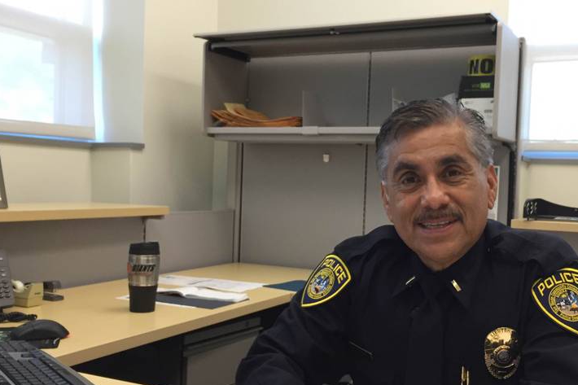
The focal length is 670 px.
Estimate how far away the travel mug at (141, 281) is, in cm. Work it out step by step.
Edge pixels: (143, 241), (143, 312)
Physical span ≈ 21.2 cm
Span in pixels = 312 - 241 = 71 px
Distance from the camera = focal length × physical span / span in pixels = 670 × 21.2 / 71 = 200.1 cm
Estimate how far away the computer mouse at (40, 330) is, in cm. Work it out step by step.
Edge pixels: (10, 335), (69, 331)
Physical span ≈ 14.0 cm
Span in pixels = √((69 - 10)² + (335 - 331)²) = 59 px
Distance from the camera = focal length × physical span / span in pixels = 670 × 14.0 / 59 = 159.0 cm
